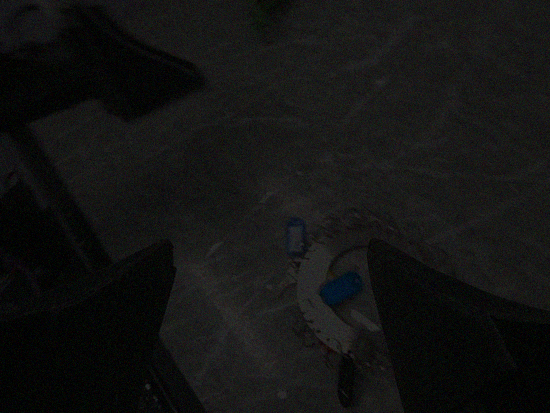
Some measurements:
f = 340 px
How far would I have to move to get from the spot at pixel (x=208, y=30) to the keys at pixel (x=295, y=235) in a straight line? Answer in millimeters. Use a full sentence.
The direct distance between the spot at pixel (x=208, y=30) and the keys at pixel (x=295, y=235) works out to 409 mm.
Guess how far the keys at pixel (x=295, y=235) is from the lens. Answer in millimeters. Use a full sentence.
The camera is separated from the keys at pixel (x=295, y=235) by 389 mm.
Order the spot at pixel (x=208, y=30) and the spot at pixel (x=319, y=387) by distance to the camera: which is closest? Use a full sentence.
Checking the spot at pixel (x=208, y=30) against the spot at pixel (x=319, y=387), the one with less depth is the spot at pixel (x=319, y=387).
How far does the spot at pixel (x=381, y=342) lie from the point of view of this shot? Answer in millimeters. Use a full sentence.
The estimated depth of the spot at pixel (x=381, y=342) from the camera is 325 mm.
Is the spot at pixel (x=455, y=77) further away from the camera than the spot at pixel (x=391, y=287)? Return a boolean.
True
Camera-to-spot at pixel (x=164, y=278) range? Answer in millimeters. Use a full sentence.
In this image, the depth of the spot at pixel (x=164, y=278) is roughly 136 mm.
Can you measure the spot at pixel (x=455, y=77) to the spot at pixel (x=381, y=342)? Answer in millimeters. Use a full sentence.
A string stretched from the spot at pixel (x=455, y=77) to the spot at pixel (x=381, y=342) would measure 323 mm.
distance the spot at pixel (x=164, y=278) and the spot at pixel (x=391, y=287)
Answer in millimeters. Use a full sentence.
The distance separating the spot at pixel (x=164, y=278) and the spot at pixel (x=391, y=287) is roughly 88 mm.
